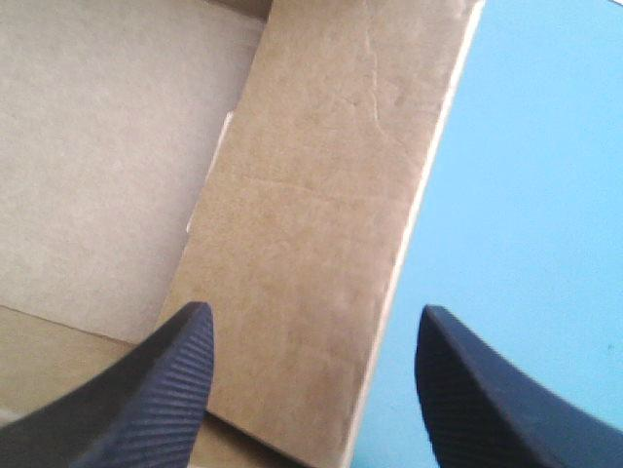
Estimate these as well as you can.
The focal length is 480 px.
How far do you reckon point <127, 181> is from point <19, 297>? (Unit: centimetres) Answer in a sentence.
The distance from point <127, 181> to point <19, 297> is 7.4 cm.
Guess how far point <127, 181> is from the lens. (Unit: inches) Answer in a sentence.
The camera is separated from point <127, 181> by 9.9 in.
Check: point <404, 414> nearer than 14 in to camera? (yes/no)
Yes.
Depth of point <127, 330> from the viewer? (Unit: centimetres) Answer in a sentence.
Point <127, 330> appears at a camera distance of 23.6 cm.
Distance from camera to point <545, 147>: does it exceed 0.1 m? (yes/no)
Yes.
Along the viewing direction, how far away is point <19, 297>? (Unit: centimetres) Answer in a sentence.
Relative to the camera, point <19, 297> sits at a depth of 23.2 cm.
